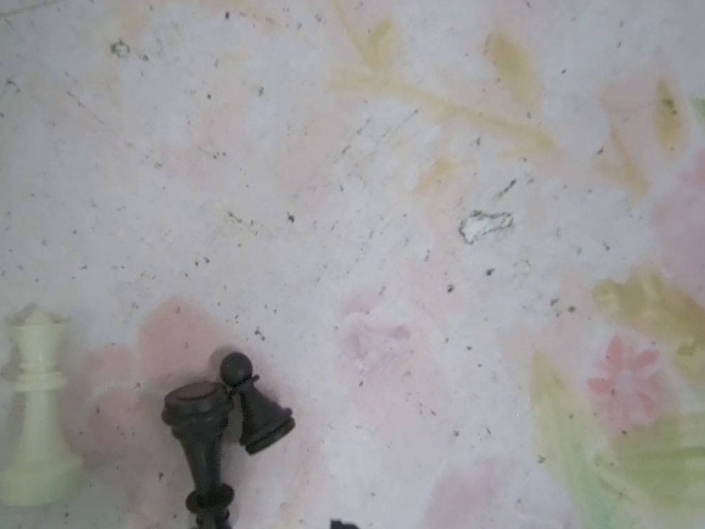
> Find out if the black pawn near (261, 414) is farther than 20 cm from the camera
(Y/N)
N
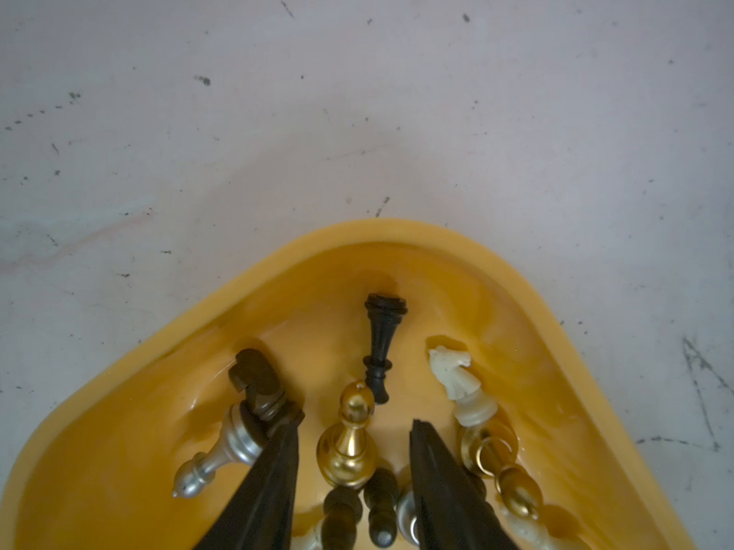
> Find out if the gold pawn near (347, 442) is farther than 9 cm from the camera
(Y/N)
Y
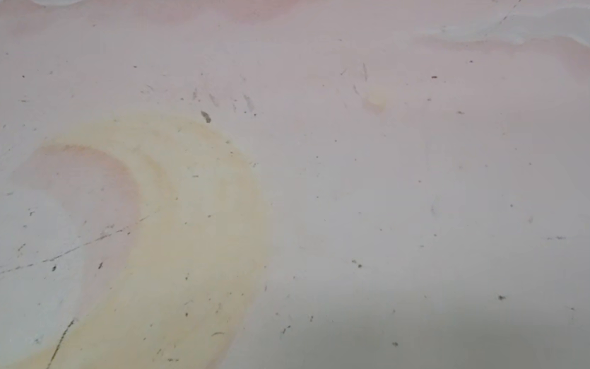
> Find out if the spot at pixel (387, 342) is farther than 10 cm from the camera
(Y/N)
Y
